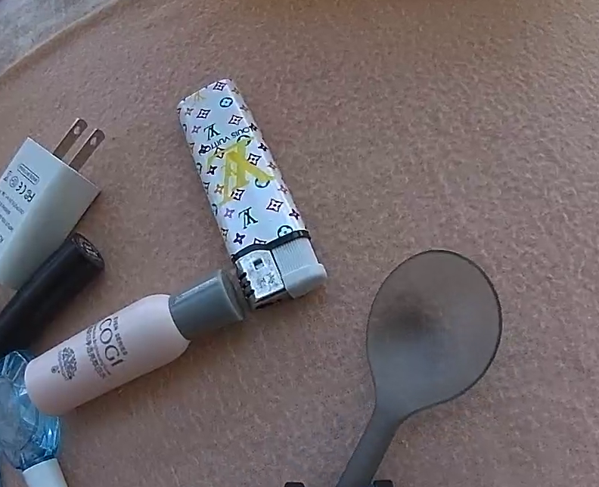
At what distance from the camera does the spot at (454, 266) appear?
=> About 127 mm.
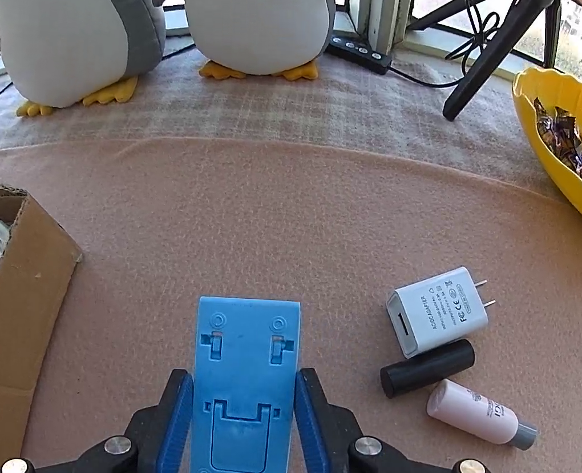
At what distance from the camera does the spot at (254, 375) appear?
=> About 113 mm.
